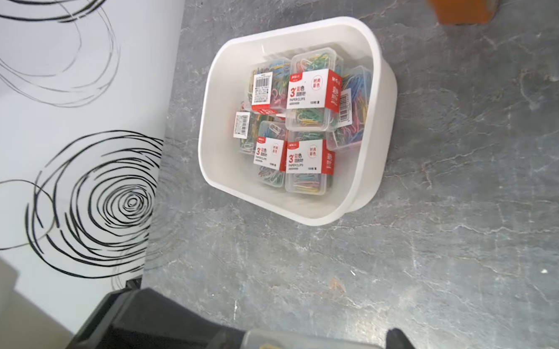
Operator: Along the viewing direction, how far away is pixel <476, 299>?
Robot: ~19.7 cm.
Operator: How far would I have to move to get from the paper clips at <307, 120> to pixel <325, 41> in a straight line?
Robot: ~6.9 cm.
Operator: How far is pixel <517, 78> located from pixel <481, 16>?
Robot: ~5.0 cm.
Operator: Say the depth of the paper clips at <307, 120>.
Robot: ~26.6 cm.
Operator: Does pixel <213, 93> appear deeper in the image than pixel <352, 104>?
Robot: Yes.
